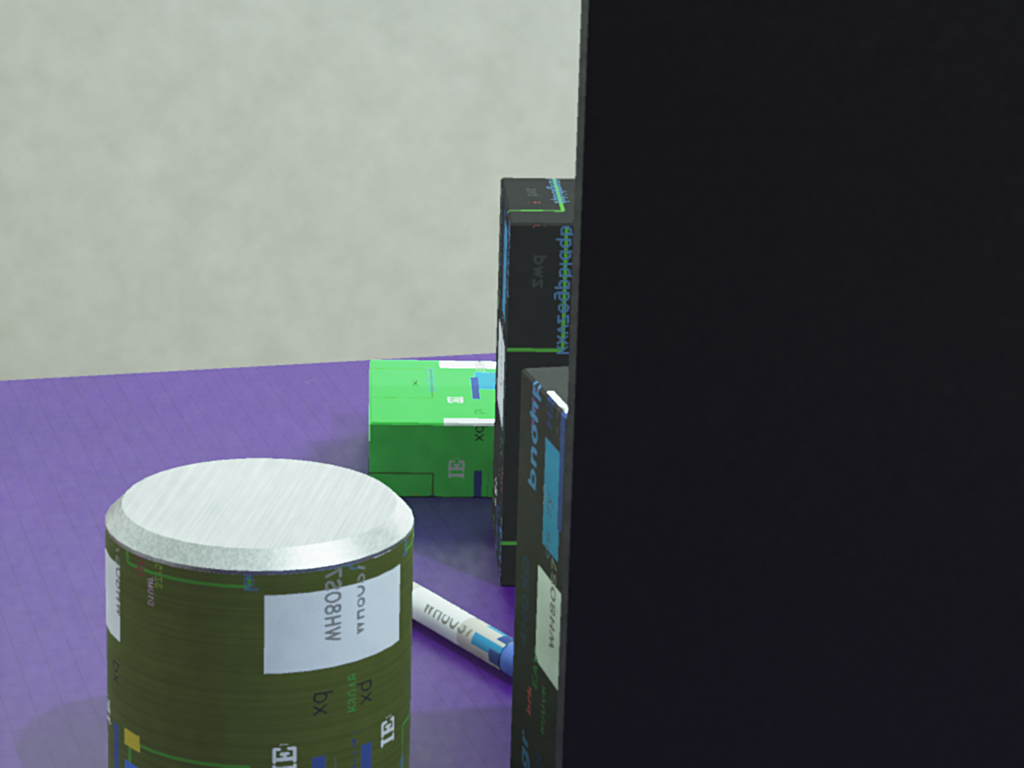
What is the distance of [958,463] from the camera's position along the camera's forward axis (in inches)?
19.20

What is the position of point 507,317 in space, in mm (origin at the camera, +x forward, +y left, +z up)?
(937, 1, 21)

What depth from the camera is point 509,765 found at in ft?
2.713

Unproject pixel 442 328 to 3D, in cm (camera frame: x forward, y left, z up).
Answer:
(421.0, 10.0, 8.0)

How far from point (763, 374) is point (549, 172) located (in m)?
3.676

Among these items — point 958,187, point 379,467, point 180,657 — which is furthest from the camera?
point 379,467

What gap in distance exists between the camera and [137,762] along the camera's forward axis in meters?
0.696

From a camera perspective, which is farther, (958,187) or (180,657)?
(180,657)

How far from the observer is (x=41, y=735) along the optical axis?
838mm

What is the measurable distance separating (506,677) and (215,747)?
217mm

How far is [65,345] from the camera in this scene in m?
4.220

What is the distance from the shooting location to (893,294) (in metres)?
0.478

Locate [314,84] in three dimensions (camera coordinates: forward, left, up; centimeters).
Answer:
(410.9, 27.7, 42.0)

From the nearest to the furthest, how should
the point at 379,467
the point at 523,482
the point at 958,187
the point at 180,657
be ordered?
the point at 958,187, the point at 180,657, the point at 523,482, the point at 379,467

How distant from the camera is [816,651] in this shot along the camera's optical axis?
1.622ft

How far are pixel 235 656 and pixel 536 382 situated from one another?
5.03 inches

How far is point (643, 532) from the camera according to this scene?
485mm

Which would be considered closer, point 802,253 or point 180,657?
point 802,253

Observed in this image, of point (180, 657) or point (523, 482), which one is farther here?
point (523, 482)

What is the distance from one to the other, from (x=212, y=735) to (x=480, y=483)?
371 mm

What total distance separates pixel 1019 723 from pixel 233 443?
629 millimetres

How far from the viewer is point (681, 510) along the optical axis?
484mm

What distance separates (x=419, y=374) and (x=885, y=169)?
0.633 meters
